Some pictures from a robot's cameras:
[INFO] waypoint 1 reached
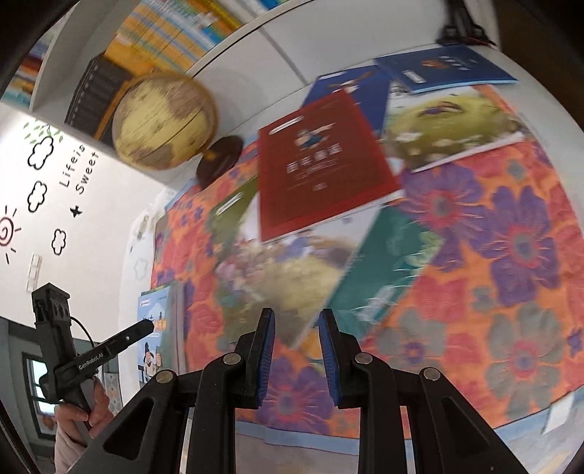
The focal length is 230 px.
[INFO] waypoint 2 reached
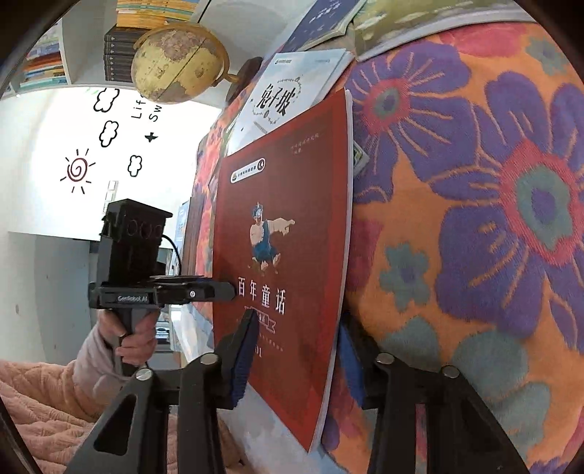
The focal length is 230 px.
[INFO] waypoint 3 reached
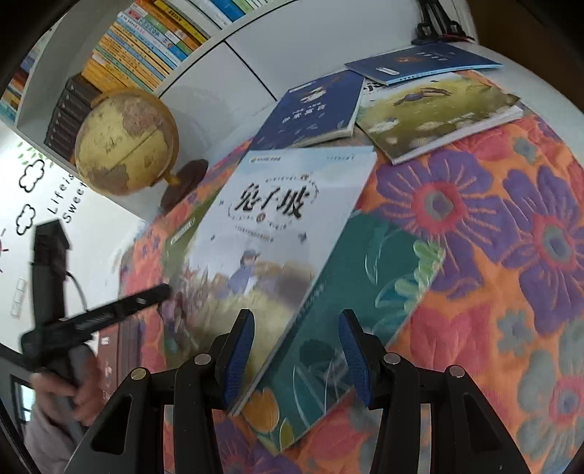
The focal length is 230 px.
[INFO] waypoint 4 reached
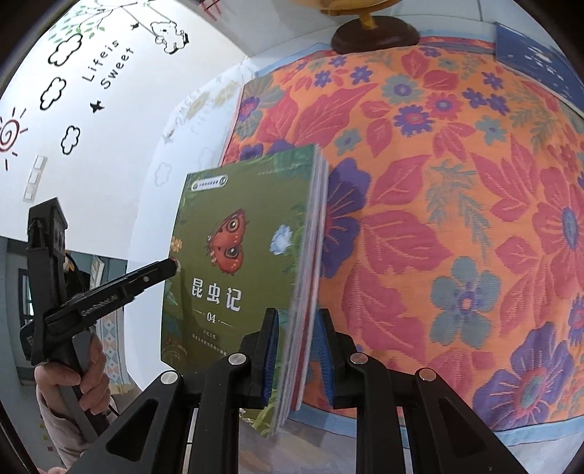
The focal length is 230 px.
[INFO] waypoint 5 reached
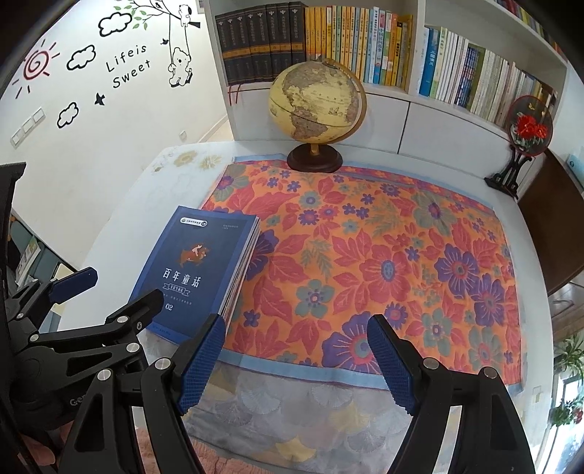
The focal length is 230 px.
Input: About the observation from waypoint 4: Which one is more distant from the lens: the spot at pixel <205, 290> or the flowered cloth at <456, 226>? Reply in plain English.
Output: I think the spot at pixel <205, 290>.
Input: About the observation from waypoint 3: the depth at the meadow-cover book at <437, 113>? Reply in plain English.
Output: About 14.0 cm.
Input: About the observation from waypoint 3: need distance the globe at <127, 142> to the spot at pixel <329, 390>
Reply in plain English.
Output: Somewhere around 36.9 cm.
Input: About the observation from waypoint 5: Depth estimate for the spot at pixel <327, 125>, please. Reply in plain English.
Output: Looks like 37.1 cm.
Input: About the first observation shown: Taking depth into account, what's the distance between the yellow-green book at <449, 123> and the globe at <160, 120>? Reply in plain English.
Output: It comes to 38.9 cm.
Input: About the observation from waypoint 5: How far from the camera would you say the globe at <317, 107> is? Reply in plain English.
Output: I'd say 33.6 cm.
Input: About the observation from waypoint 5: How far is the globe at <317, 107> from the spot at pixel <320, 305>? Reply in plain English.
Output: 34.4 cm
